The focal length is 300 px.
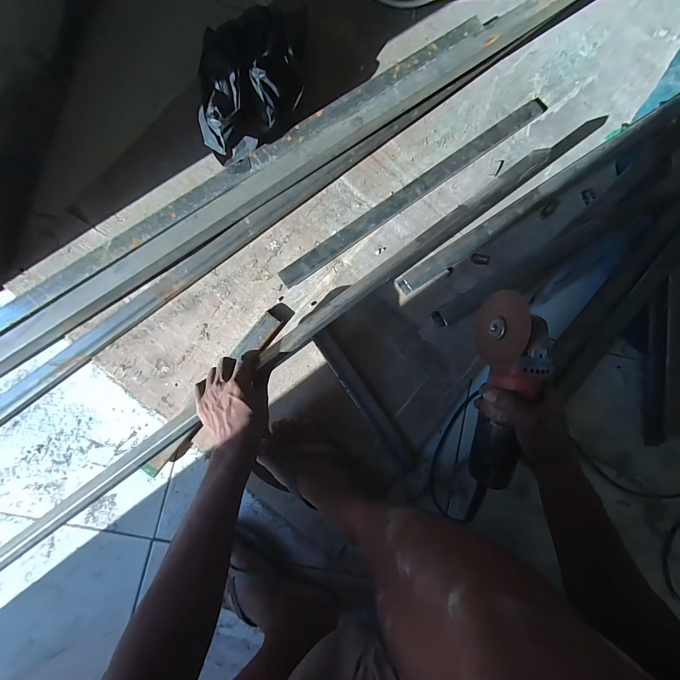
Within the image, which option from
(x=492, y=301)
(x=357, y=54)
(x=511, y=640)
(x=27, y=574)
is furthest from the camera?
(x=357, y=54)

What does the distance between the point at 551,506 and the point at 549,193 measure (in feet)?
1.722

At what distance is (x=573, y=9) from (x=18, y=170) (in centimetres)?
109.5

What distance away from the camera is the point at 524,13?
548mm

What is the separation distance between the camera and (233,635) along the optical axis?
52.4 centimetres

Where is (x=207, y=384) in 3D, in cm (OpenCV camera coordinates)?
(-18.5, 6.2, 42.6)

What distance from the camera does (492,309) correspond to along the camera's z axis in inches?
15.83

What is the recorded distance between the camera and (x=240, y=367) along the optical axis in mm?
424

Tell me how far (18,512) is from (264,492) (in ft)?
1.338

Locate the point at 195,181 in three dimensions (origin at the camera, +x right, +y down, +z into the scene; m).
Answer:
(-0.263, -0.289, 0.552)

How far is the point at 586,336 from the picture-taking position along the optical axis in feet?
1.898

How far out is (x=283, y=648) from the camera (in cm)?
43.2

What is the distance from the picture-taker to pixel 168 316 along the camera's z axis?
0.538 metres

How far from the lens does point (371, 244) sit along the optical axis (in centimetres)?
57.4

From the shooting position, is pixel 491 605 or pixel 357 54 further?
pixel 357 54

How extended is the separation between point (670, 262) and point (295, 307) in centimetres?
70.7

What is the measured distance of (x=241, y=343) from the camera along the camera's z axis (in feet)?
1.740

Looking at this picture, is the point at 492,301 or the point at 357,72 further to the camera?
the point at 357,72

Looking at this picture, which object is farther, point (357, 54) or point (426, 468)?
point (357, 54)

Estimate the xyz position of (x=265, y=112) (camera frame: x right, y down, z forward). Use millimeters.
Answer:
(-121, -371, 495)

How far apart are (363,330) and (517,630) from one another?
17.40 inches

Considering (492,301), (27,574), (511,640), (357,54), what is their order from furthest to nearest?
(357,54) > (27,574) > (492,301) > (511,640)

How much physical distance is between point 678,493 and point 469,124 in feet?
2.727
